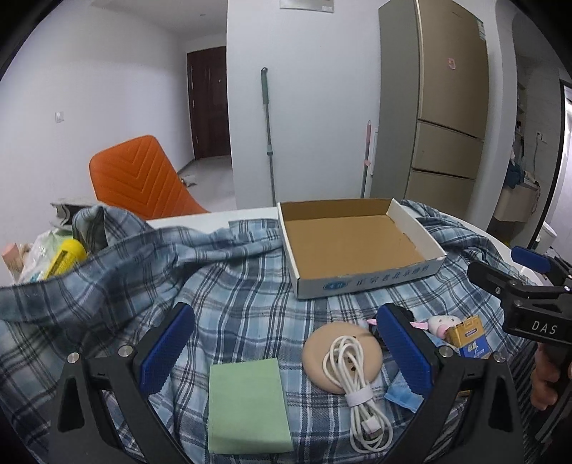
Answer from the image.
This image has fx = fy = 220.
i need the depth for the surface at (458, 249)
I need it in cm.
33 cm
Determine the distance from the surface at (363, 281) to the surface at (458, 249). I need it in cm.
25 cm
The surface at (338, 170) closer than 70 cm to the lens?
no
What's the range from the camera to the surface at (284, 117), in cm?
119 cm
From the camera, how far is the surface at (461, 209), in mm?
1020 mm
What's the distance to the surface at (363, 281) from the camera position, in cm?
26 cm
